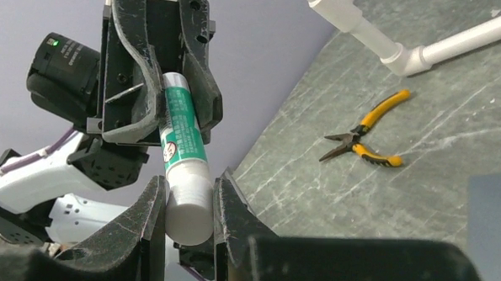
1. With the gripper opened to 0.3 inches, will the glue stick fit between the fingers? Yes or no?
no
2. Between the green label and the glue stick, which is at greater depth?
the green label
